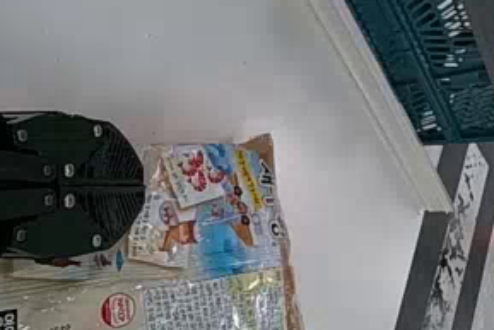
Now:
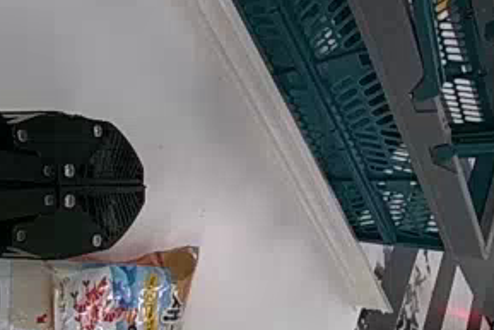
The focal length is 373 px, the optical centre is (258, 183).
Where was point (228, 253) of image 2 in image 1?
[308, 160]
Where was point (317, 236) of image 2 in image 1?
[380, 145]
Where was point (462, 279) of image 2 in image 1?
out of view
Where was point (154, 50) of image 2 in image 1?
out of view
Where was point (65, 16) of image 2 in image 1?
out of view
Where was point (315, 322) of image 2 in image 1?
[385, 223]
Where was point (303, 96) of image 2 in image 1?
[366, 1]
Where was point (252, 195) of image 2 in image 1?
[322, 106]
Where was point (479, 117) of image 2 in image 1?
out of view
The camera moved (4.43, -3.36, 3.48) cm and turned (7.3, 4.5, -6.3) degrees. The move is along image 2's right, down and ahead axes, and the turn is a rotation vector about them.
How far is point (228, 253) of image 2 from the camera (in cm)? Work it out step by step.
Match in image 1: (308, 160)
Lens distortion: small
With the camera's turn undone = (308, 160) rotated by (-7.3, -4.5, 6.3) degrees = (278, 212)
Parallax in x = 278 - 228 = 50 px
Pixels from centre = 278 - 258 = 20 px
Depth = (focal length · move right - pixels from centre · move ahead) / parallax = (373 · 4.43 - 20 · 3.48) / 50 = (1652.39 - 69.6) / 50 = 1582.79 / 50 = 31.7 cm
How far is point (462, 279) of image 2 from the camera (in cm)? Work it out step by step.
Match in image 1: out of view, so can't triangulate
Depth by eye ≈ 305.0 cm
